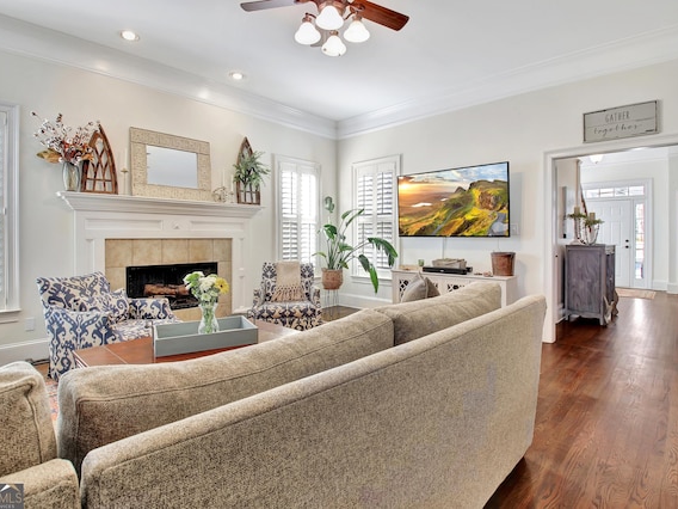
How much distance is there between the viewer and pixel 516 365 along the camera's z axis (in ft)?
5.59

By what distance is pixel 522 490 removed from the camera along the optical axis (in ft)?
6.06

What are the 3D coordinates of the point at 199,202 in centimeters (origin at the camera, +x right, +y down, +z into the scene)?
(-157, -59, 440)

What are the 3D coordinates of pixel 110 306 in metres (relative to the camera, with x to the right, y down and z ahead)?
(-1.78, 0.40, 3.01)

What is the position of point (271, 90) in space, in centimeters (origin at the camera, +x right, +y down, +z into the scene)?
(-85, -205, 489)

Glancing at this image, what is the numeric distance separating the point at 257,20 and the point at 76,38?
179 cm

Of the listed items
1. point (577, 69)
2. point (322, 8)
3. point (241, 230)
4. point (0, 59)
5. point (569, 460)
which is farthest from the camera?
point (241, 230)

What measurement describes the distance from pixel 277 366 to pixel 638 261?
31.8ft

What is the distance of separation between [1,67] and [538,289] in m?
5.57

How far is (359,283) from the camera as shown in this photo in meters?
6.20

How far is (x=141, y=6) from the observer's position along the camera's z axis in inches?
122

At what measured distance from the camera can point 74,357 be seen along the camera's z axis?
232 centimetres

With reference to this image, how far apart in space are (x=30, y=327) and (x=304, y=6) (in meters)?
3.67

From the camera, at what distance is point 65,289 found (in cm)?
284

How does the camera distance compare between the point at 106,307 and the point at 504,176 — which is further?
the point at 504,176

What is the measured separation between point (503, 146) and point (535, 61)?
2.96 ft

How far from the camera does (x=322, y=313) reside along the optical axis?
5793 millimetres

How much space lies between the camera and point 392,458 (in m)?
1.05

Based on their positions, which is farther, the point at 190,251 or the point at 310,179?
the point at 310,179

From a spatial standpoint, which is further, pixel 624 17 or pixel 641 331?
pixel 641 331

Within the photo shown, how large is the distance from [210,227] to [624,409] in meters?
4.20

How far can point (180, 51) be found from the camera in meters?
3.87

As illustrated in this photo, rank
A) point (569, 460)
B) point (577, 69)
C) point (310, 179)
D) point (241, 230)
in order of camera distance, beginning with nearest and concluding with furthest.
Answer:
point (569, 460)
point (577, 69)
point (241, 230)
point (310, 179)
